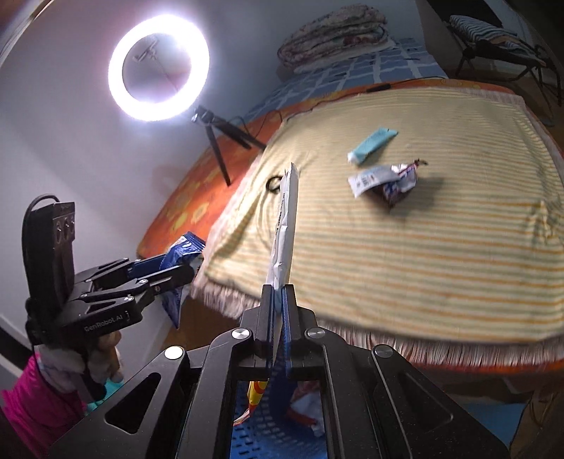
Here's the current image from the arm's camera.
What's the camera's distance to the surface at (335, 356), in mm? Around 64 millimeters.
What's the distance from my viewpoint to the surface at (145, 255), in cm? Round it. Around 62 centimeters.
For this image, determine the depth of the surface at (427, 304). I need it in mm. Around 151 millimeters.
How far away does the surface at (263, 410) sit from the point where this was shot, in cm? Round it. Around 35 centimeters.
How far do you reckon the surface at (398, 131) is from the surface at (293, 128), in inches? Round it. Around 11 inches.
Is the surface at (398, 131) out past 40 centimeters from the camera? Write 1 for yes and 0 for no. 0
